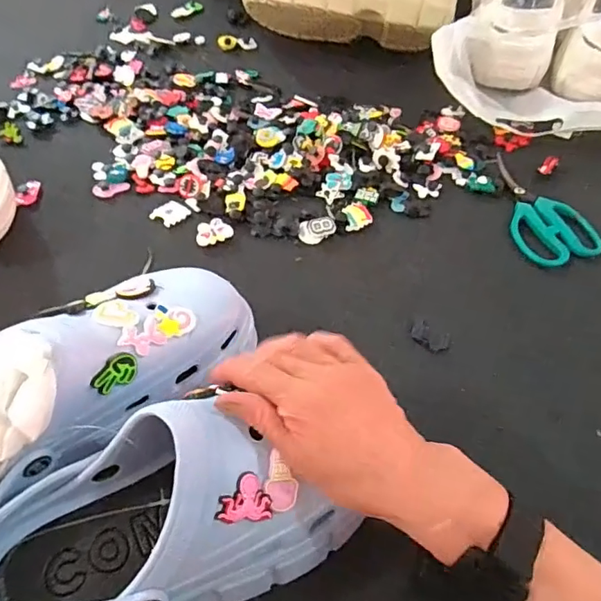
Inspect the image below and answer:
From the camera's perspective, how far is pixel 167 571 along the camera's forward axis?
25.7cm

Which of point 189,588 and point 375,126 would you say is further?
point 375,126

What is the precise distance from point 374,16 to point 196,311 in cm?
50.4

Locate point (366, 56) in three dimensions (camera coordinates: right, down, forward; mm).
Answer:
(95, -345, 761)

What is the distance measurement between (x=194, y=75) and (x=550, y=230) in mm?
470

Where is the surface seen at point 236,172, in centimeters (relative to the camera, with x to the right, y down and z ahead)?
(-6.7, -13.5, 57.1)

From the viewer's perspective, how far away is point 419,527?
0.253 m

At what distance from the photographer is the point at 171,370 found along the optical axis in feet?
1.134

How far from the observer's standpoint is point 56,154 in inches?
23.77

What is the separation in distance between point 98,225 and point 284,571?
388mm

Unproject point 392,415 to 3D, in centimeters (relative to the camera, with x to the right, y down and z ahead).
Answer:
(5.2, 6.5, 28.4)

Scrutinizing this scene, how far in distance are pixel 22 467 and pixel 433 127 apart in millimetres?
541

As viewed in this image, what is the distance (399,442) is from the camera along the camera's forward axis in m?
0.268

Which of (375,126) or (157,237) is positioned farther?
(375,126)

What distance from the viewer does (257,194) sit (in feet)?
1.804

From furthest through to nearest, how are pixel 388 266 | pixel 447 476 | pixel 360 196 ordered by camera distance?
pixel 360 196 > pixel 388 266 > pixel 447 476

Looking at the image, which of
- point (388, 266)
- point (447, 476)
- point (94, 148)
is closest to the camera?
point (447, 476)

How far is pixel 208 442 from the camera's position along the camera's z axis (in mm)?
272

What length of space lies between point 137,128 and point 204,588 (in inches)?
20.08

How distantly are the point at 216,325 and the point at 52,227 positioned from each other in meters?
0.275

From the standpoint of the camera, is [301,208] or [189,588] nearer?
[189,588]

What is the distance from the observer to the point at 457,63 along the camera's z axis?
2.109 ft

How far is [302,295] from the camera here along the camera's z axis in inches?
18.92
